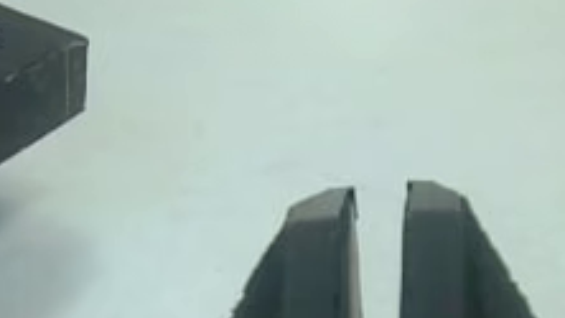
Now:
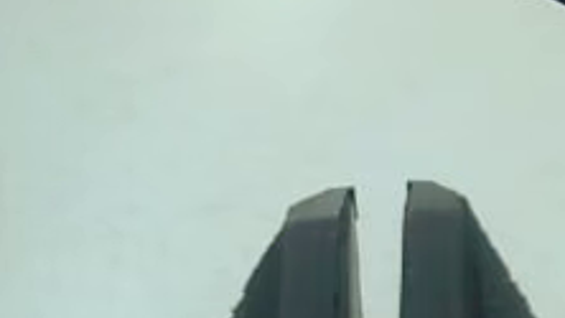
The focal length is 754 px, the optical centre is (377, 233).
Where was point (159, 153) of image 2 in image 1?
[237, 119]
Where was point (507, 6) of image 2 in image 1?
out of view
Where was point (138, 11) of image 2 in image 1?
out of view
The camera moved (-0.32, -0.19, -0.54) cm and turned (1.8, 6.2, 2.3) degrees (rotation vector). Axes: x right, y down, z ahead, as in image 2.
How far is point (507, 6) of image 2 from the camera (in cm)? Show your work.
In image 1: out of view, so can't triangulate
Depth ~ 54.6 cm
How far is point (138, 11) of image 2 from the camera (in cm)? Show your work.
In image 1: out of view, so can't triangulate
Depth ~ 40.2 cm
